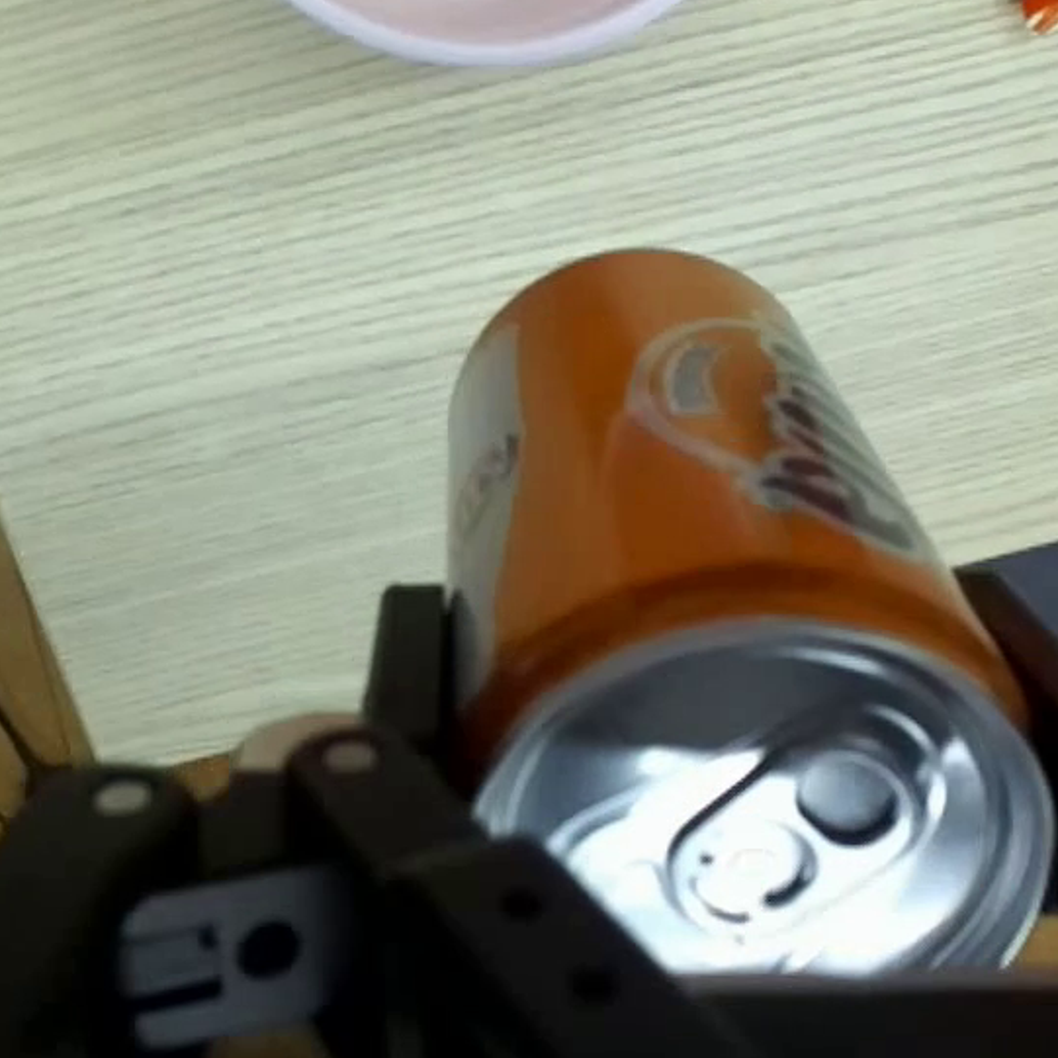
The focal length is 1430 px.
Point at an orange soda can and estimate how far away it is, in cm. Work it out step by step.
Location: (742, 703)
Edge pixels: (452, 631), (963, 598)
Apparent size = √((963 - 452)² + (631 - 598)²) = 512 px
True size ≈ 4.9 cm
Depth = focal length · true size / apparent size = 1430 · 4.9 / 512 = 13.7 cm
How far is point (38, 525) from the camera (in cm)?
35.3
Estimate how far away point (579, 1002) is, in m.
0.088
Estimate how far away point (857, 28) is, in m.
0.318
